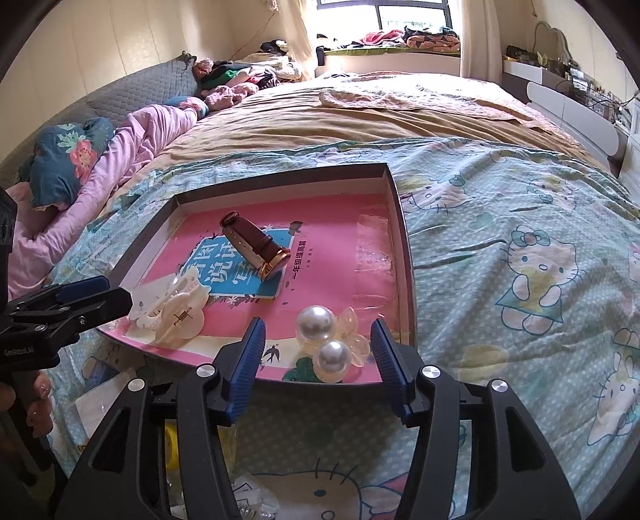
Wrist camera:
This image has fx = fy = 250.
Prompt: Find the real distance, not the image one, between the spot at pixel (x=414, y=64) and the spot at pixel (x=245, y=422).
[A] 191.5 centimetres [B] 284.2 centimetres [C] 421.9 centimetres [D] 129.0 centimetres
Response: B

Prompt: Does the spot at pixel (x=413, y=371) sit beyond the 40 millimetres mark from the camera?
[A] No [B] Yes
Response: B

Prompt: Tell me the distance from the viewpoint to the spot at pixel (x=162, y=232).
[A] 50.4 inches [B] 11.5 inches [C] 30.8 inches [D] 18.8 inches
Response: B

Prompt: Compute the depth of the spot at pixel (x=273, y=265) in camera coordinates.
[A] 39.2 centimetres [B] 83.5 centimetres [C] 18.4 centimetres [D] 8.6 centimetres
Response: C

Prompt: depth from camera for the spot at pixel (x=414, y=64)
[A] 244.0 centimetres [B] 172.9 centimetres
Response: B

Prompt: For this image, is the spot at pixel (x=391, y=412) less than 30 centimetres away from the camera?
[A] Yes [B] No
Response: A

